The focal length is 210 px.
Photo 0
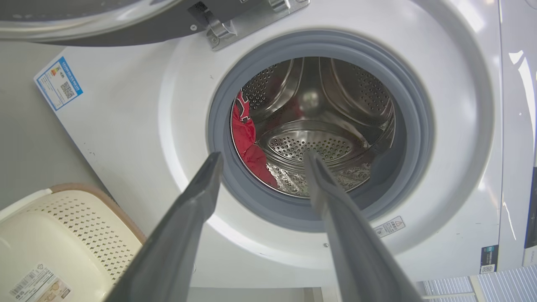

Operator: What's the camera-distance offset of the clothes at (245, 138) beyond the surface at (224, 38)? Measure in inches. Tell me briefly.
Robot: Roughly 9.3 inches.
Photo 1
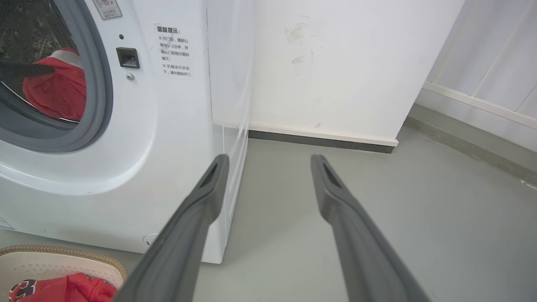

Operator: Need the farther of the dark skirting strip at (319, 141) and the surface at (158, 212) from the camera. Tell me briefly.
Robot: The more distant is the dark skirting strip at (319, 141).
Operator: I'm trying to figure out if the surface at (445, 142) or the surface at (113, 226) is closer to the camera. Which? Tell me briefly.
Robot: The surface at (113, 226) is closest.
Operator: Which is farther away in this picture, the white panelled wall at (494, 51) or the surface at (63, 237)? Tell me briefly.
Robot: Probably the white panelled wall at (494, 51).
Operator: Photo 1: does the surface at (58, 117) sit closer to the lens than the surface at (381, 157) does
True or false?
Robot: true
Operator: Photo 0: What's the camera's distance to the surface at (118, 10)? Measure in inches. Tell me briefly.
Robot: 7.6 inches from the camera.
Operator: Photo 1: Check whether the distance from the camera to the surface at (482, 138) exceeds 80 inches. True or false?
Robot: false
